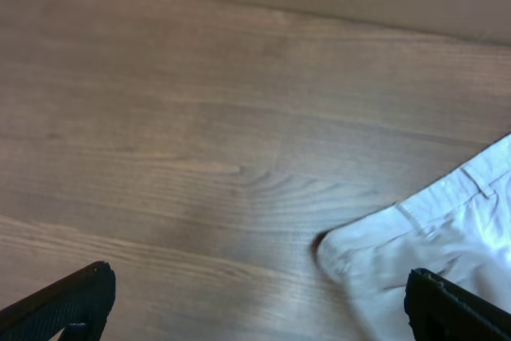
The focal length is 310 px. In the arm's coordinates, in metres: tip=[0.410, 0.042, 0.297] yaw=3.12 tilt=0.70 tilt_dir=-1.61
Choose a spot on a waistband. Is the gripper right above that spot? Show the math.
Waistband: pixel (470, 179)
Where the gripper would land: (256, 256)
Error right in the image ≈ 0.289 m
Error up in the image ≈ 0.102 m
Image right, in the arm's axes = (cos(yaw), sin(yaw)) = (cos(3.12), sin(3.12)) = (-1.000, 0.022)
Image up, in the arm's axes = (-sin(yaw), cos(yaw)) = (-0.022, -1.000)
Move = error right × image right + error up × image up = 0.289 × (-1.000, 0.022) + 0.102 × (-0.022, -1.000) = (-0.291, -0.096) m
New position = tip + move = (0.410, 0.042) + (-0.291, -0.096) = (0.119, -0.054) m
Length of the move = √((-0.291)² + (-0.096)²) = 0.306 m
Lined up (within 0.02 m)? 0.306 ≥ 0.02, so no
